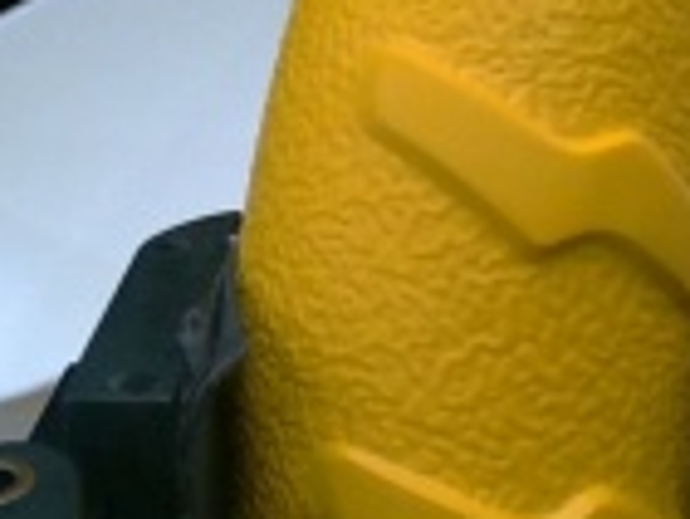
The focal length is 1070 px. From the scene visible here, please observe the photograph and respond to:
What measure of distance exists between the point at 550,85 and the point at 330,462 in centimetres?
3.2

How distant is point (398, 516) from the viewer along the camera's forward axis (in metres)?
0.077

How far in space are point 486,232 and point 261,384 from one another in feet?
0.072

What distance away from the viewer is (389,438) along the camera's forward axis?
78 millimetres

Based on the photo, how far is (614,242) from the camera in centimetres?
7.7

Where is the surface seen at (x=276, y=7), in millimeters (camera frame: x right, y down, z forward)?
(-24, -91, 382)

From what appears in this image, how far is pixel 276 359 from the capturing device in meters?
0.083

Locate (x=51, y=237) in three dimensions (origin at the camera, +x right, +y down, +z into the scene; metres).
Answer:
(-0.100, -0.008, 0.366)

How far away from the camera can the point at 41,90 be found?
356mm

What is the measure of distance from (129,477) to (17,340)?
11.39 inches

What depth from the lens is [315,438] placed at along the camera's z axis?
8.0 centimetres

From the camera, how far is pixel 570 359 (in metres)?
0.077

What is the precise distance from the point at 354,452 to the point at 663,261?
2.7cm

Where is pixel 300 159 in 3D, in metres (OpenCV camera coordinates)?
(-0.003, -0.008, 0.083)

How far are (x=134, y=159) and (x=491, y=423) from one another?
1.045 ft

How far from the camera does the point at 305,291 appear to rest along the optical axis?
0.266ft

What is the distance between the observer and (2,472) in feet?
0.237
